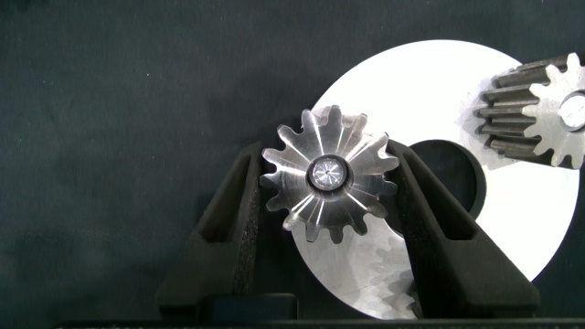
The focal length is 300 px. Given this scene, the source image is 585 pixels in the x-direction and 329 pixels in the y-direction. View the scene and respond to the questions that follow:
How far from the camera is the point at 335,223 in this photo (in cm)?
10.3

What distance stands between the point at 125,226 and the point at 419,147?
14.8 cm

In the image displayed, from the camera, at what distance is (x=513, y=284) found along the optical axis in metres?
0.066

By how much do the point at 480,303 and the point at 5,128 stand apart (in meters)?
0.198

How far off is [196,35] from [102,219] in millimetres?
101

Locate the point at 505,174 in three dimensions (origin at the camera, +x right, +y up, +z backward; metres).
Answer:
(0.095, -0.004, -0.134)

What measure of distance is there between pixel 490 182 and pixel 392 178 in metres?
0.057

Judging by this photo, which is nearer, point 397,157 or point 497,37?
point 397,157

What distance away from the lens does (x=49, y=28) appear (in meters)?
0.132

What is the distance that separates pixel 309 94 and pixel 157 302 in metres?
0.101

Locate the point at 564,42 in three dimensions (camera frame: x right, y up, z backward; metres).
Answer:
(0.119, 0.055, -0.132)

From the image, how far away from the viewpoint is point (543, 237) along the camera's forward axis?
139mm

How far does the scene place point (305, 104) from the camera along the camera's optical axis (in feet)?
0.447

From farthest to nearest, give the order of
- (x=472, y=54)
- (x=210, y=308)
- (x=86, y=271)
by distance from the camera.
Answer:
1. (x=86, y=271)
2. (x=472, y=54)
3. (x=210, y=308)

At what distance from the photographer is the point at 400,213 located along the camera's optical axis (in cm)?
10.5

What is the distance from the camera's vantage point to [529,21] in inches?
5.13

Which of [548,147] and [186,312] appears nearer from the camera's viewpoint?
[186,312]

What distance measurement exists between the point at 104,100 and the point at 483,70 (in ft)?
0.559

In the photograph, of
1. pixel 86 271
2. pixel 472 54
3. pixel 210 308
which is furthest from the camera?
pixel 86 271

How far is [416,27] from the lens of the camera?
0.131 meters

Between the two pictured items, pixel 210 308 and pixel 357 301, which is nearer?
pixel 210 308

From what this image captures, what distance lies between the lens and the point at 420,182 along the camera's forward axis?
0.322 ft

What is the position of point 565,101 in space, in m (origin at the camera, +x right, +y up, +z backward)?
(0.095, 0.022, -0.105)
